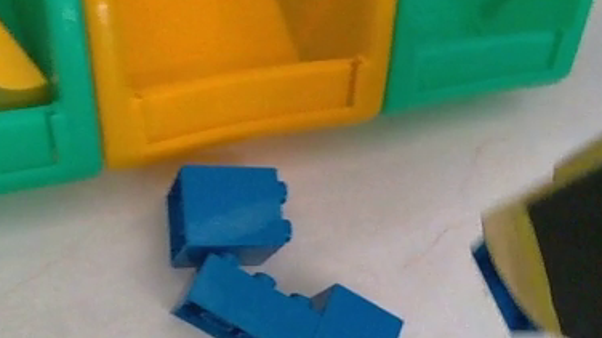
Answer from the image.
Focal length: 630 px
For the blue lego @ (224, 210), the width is 1.7 inches.
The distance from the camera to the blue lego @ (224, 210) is 9.2 inches.
